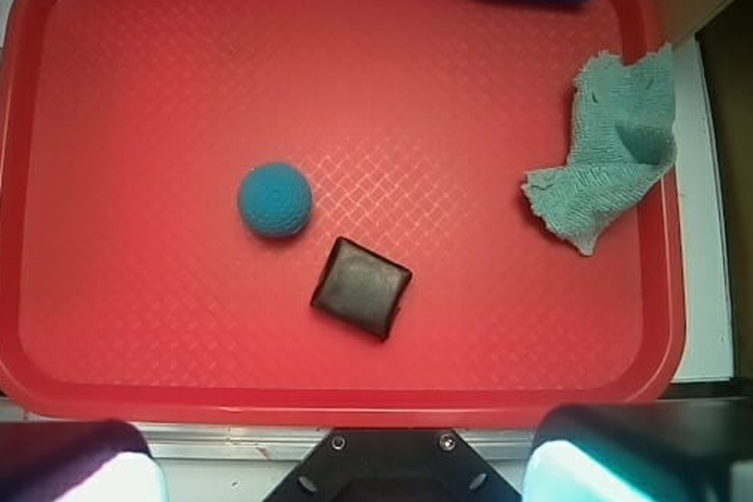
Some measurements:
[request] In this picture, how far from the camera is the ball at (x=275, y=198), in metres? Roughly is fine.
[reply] Measured from the camera, the ball at (x=275, y=198) is 0.26 m away.
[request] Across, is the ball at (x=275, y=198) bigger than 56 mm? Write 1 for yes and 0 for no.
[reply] 0
